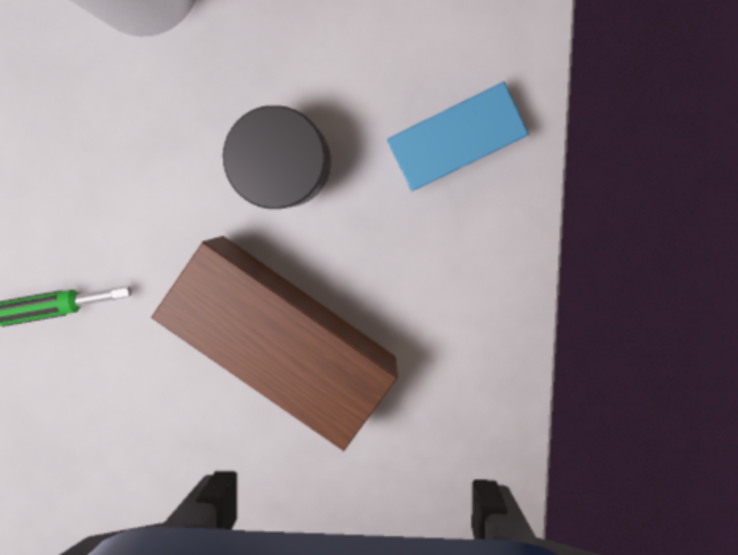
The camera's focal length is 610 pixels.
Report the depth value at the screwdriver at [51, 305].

Around 0.373 m.

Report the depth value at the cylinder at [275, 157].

Around 0.332 m.

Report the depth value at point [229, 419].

Around 0.398 m.

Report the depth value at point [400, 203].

Around 0.377 m.

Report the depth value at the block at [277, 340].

Around 0.342 m.

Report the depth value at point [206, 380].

Around 0.394 m.

